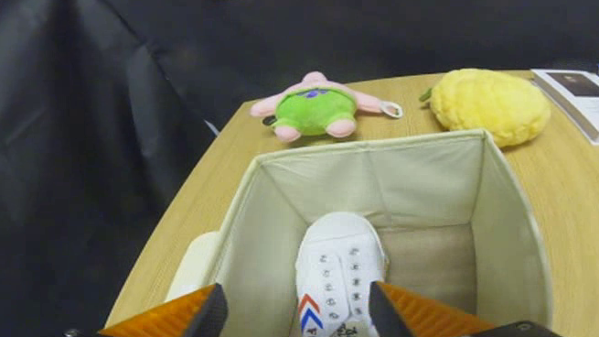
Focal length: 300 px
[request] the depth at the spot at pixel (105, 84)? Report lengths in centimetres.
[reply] 69.8cm.
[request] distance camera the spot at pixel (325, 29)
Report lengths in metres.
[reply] 0.687m.
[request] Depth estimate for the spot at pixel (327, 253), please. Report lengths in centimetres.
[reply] 24.2cm.
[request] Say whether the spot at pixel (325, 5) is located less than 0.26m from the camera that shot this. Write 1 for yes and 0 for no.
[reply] 0
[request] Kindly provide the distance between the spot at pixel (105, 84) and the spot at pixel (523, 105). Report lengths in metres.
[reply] 0.940m.
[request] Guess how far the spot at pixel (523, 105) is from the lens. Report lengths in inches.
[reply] 11.0in.
